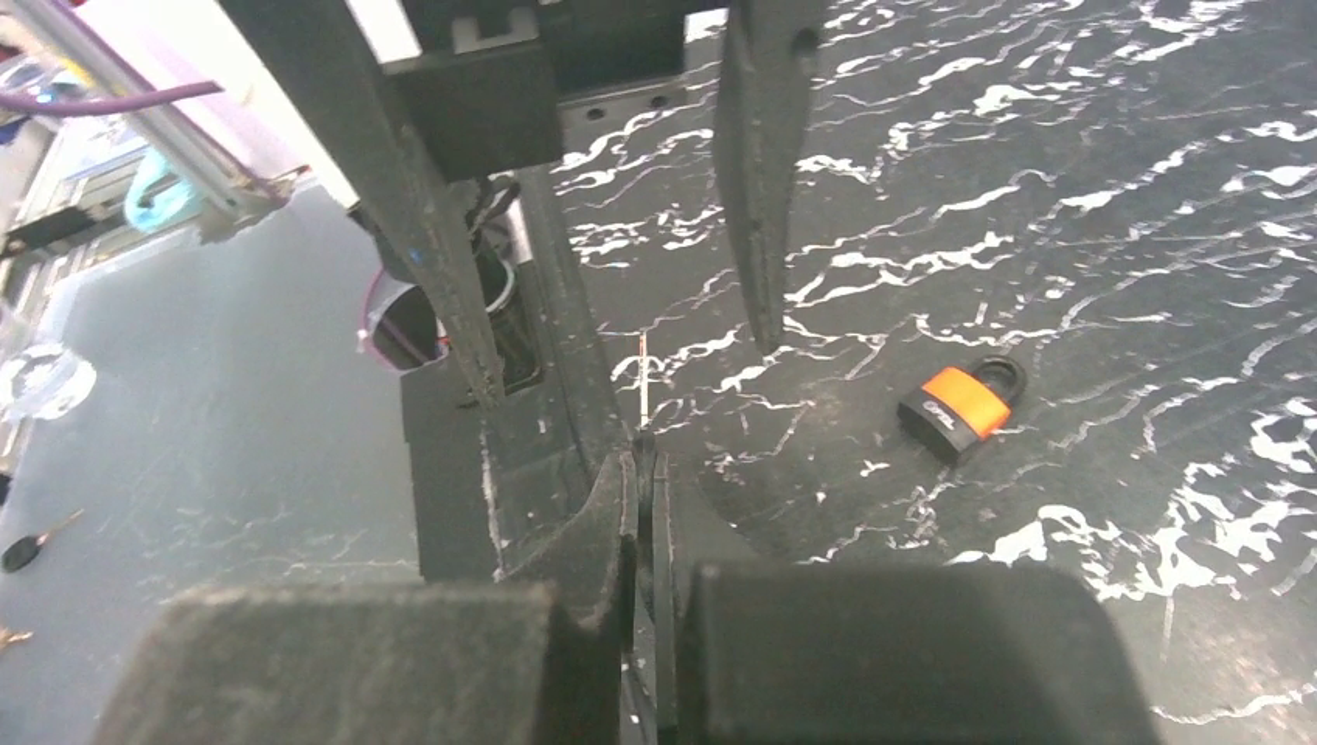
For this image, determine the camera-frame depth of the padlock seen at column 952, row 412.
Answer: That's 36.9 cm.
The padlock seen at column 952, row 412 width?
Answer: Maybe 4.4 cm.
